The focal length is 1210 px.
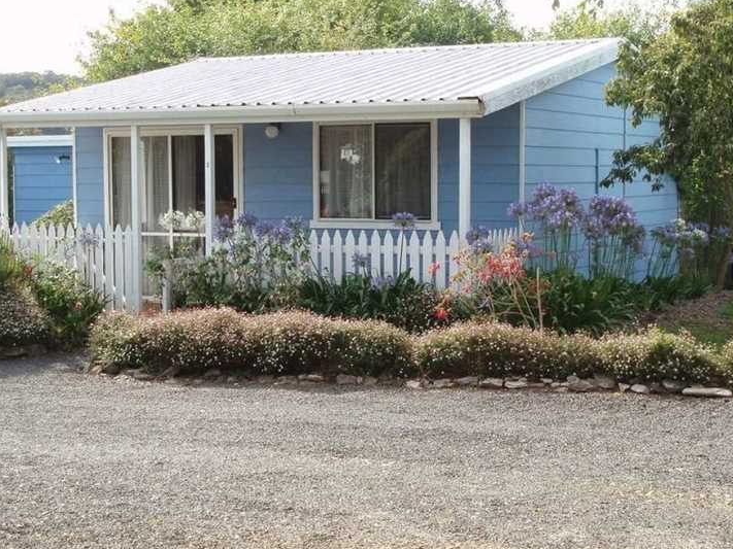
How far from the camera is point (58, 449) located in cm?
770

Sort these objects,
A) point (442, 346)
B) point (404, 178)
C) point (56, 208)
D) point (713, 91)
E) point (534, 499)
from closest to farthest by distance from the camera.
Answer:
1. point (534, 499)
2. point (442, 346)
3. point (713, 91)
4. point (404, 178)
5. point (56, 208)

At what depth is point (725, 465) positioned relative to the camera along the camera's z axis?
7.07m

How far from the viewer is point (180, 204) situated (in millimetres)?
15828

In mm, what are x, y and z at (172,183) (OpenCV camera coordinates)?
(-2535, -1187, 15820)

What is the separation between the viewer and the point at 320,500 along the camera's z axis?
250 inches

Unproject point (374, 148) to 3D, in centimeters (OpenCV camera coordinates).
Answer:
(10, -150, 1442)

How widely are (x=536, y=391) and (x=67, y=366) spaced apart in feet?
14.8

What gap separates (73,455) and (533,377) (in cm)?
393

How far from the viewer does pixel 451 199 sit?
46.5ft

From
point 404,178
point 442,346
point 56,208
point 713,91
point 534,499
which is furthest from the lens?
point 56,208

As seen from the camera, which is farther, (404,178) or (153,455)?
(404,178)

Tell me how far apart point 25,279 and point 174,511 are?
7.28 meters

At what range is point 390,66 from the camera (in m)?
15.8

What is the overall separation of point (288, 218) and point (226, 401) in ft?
15.2

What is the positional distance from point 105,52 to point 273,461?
1072 inches

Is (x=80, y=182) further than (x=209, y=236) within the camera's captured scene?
Yes

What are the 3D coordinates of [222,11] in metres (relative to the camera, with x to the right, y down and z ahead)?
(-4.03, -7.34, 33.78)

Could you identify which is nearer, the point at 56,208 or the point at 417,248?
the point at 417,248

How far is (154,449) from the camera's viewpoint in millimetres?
7646

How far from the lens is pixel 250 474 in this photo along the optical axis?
6.94 metres

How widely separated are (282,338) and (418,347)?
3.84ft

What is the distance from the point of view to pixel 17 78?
64.6 metres
